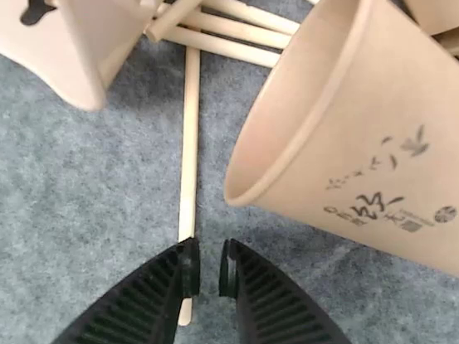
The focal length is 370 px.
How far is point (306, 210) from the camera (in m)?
0.099
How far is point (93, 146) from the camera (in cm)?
14.0
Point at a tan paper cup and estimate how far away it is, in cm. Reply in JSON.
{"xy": [361, 144], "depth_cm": 8.5}
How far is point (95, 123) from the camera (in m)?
0.141
